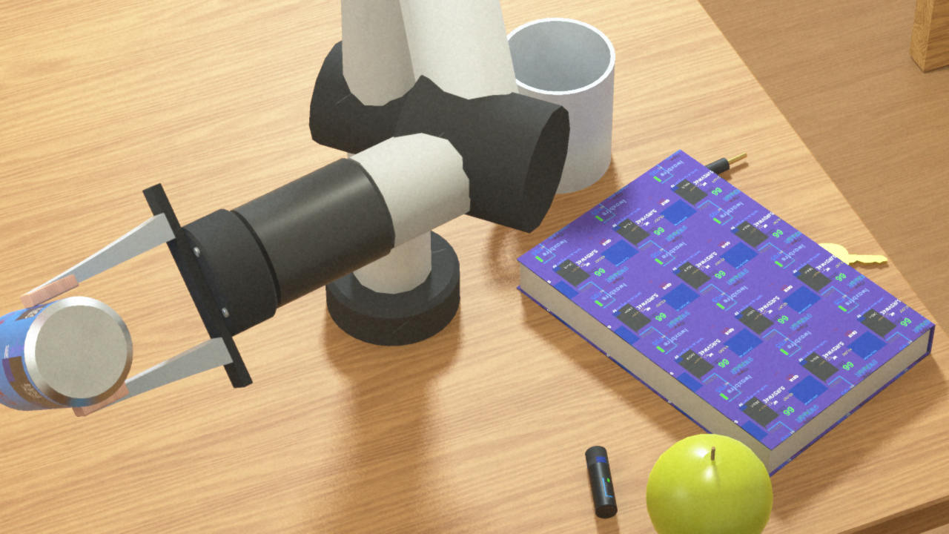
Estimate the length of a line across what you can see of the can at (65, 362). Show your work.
Physical size ~ 5.2 cm
Edge pixels: (60, 300), (69, 407)
Apparent size = sqrt((69 - 60)**2 + (407 - 300)**2) = 107 px
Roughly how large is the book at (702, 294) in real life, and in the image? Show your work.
Physical size ~ 23.8 cm
Edge pixels: (586, 212), (860, 406)
Apparent size = sqrt((860 - 586)**2 + (406 - 212)**2) = 336 px
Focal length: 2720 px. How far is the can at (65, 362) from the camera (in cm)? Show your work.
Depth = focal length * physical size / apparent size = 2720 * 5.2 / 107 = 132.2 cm
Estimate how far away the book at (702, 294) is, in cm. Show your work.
Depth = focal length * physical size / apparent size = 2720 * 23.8 / 336 = 192.7 cm
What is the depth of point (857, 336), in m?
1.803
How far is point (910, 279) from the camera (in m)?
3.196
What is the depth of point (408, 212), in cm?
141.3
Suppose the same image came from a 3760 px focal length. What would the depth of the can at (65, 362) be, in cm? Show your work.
Depth = focal length * physical size / apparent size = 3760 * 5.2 / 107 = 182.7 cm
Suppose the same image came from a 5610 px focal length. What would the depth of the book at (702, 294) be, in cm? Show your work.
Depth = focal length * physical size / apparent size = 5610 * 23.8 / 336 = 397.4 cm
